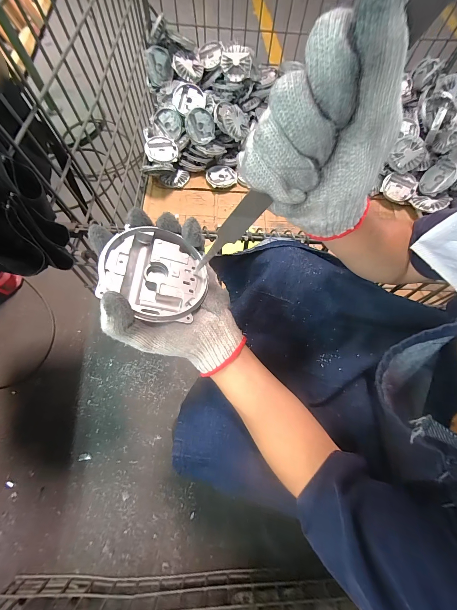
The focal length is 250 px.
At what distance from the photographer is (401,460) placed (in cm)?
37.4

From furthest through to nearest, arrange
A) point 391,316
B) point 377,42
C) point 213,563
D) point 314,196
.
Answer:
point 213,563, point 391,316, point 314,196, point 377,42

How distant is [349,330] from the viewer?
1.391ft

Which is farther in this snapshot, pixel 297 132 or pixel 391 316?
pixel 391 316

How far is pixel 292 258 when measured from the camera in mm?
389

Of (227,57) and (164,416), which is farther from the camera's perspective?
(227,57)

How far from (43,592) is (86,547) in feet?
0.458

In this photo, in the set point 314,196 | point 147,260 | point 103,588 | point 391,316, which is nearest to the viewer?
point 314,196

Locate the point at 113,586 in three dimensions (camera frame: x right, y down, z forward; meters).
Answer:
(-0.240, 0.586, 0.550)

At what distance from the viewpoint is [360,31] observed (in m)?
0.129

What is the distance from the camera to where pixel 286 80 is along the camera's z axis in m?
0.147

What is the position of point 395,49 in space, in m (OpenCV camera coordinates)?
(0.089, -0.137, 0.133)

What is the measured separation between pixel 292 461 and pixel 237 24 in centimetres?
138.0

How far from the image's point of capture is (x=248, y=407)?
0.968 ft

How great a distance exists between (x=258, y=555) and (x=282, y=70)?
1603 mm

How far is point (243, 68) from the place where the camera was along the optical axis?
91.8cm

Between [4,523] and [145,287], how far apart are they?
0.865m

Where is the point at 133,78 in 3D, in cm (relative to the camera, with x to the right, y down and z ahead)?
(-31.6, -75.2, 81.7)

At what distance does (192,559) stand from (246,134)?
1.289m

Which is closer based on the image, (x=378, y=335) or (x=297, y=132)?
(x=297, y=132)

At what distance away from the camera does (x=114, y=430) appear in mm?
765

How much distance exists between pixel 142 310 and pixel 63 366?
761 mm

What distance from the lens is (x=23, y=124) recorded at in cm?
39.8
